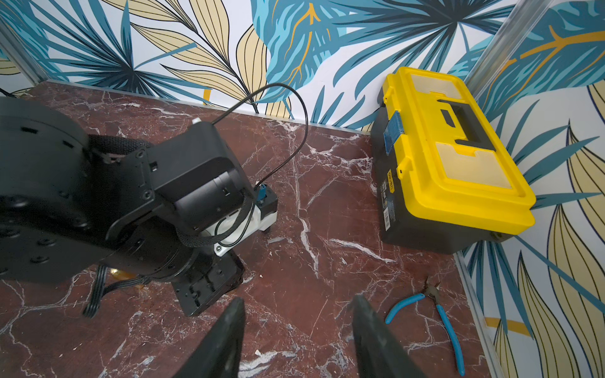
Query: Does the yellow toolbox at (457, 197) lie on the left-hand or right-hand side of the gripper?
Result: right
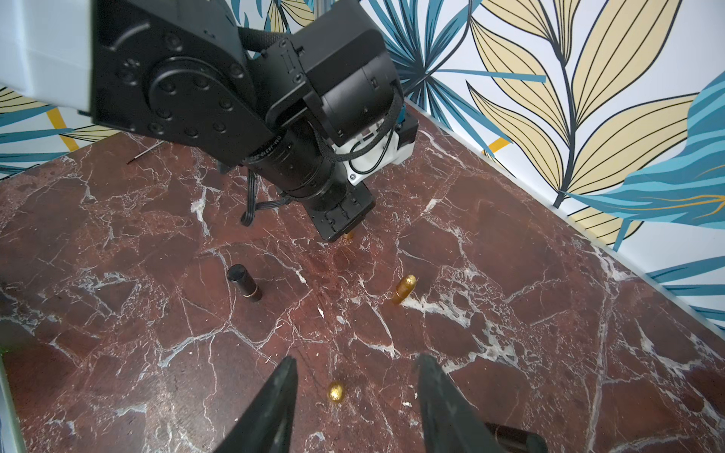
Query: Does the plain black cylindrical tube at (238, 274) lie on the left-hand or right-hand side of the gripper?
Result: left
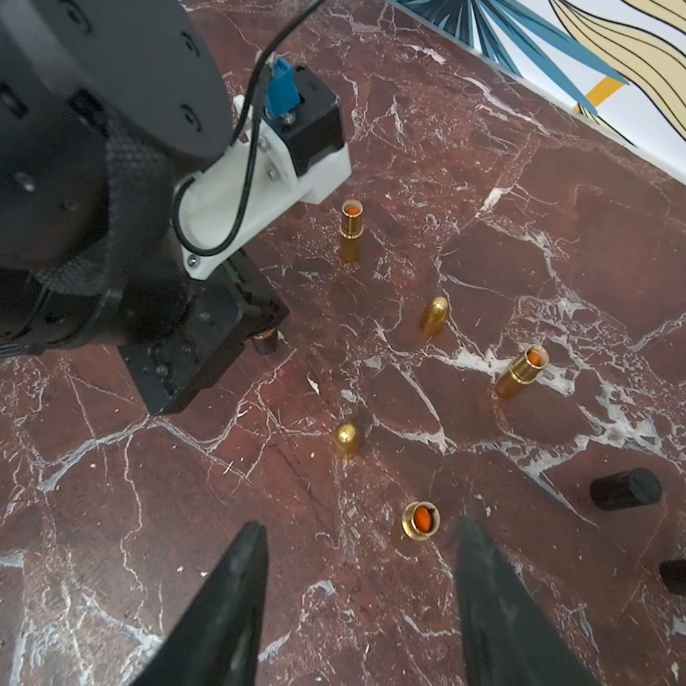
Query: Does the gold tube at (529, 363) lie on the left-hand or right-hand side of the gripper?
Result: right
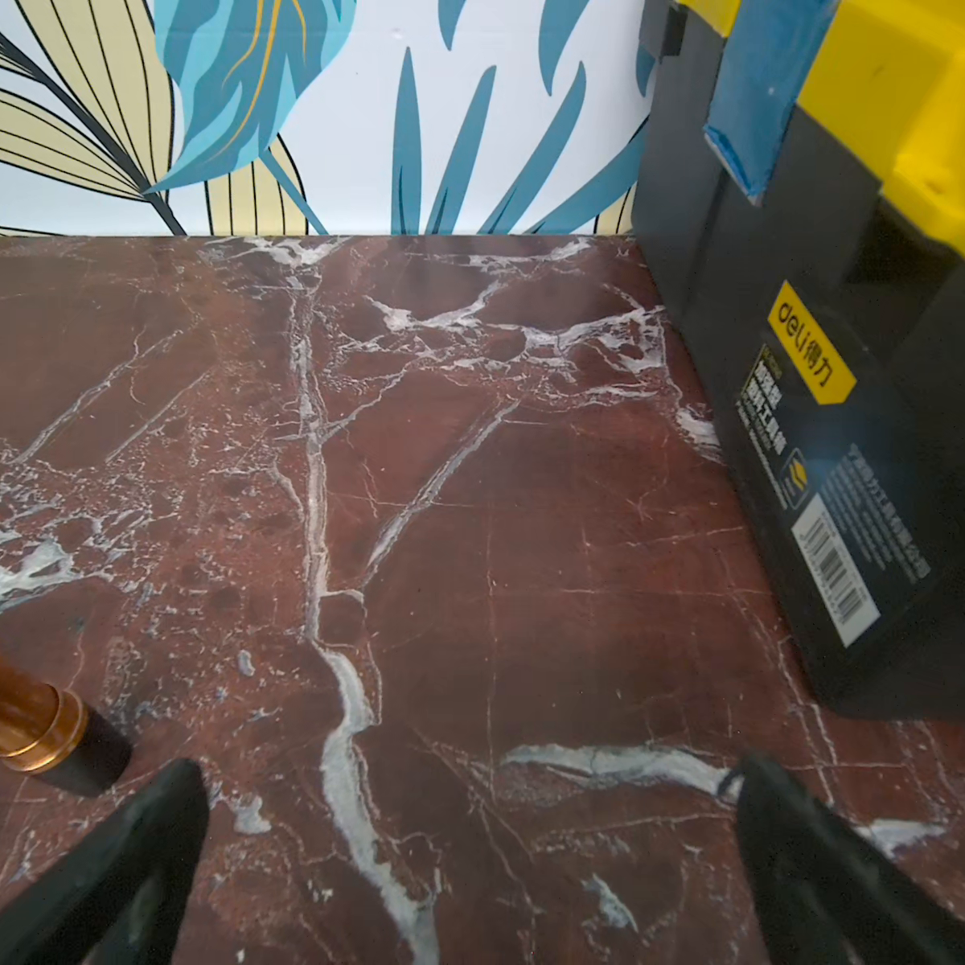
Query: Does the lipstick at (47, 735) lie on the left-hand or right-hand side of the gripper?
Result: left
